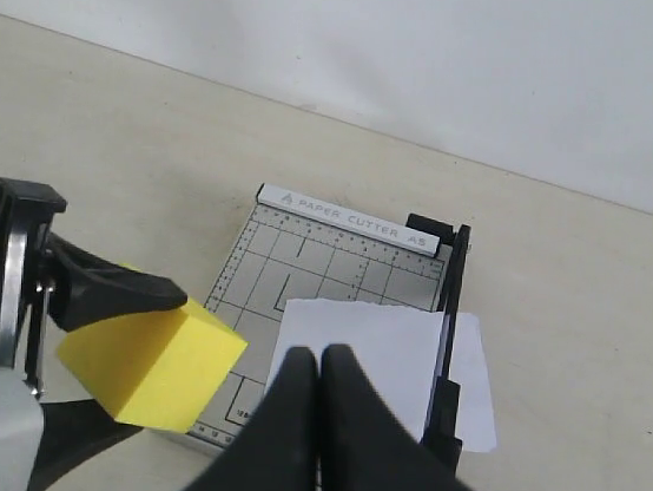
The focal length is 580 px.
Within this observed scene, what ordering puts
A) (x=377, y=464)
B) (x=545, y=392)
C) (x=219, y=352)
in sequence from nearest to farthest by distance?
(x=377, y=464)
(x=219, y=352)
(x=545, y=392)

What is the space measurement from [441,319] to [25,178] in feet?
1.370

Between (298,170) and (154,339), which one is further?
(298,170)

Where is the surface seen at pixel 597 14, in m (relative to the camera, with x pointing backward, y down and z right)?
(-0.436, -0.172, 0.201)

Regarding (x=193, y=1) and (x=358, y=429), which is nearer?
(x=358, y=429)

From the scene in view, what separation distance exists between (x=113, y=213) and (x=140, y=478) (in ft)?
0.797

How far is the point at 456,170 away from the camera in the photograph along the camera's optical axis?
0.598 m

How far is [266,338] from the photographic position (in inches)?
17.81

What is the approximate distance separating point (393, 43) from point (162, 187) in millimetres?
260

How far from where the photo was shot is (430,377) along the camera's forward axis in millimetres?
442

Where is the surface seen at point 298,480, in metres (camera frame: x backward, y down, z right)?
(-0.073, 0.029, -0.003)

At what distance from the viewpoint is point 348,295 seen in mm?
476

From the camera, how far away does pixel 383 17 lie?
1.660ft

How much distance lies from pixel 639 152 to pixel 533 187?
0.099 m

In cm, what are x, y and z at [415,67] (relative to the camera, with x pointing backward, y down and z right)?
(-53.8, -16.5, 8.3)

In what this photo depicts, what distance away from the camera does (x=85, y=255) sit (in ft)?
0.909

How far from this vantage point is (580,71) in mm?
479

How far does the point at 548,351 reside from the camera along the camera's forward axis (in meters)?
0.497

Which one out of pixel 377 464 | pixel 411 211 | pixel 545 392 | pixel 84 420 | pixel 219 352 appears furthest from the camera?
pixel 411 211

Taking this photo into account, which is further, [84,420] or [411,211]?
[411,211]

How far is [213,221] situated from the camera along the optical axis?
1.809ft

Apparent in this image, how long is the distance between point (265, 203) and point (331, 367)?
41.9cm

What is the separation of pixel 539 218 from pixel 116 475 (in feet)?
1.411
